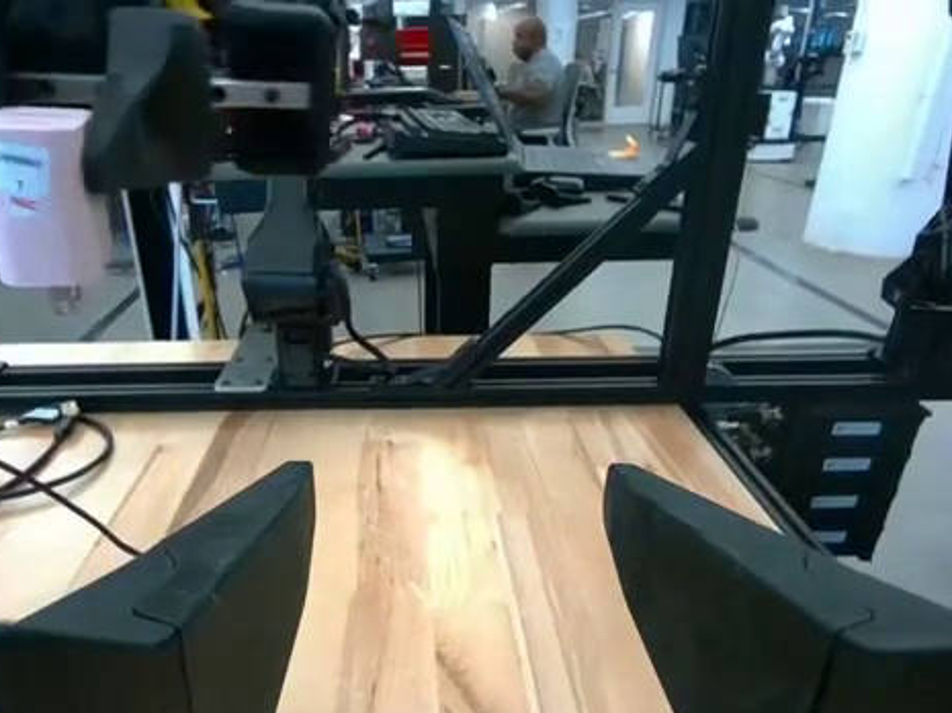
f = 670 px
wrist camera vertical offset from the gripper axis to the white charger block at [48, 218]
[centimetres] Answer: 3.4cm up.
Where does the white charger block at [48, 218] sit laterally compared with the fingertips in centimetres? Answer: 10.6cm left.
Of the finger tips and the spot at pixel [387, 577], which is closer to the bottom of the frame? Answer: The spot at pixel [387, 577].
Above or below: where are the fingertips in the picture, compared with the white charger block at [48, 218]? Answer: Below.
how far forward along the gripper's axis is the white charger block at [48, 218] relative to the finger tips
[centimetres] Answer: 8.6cm.
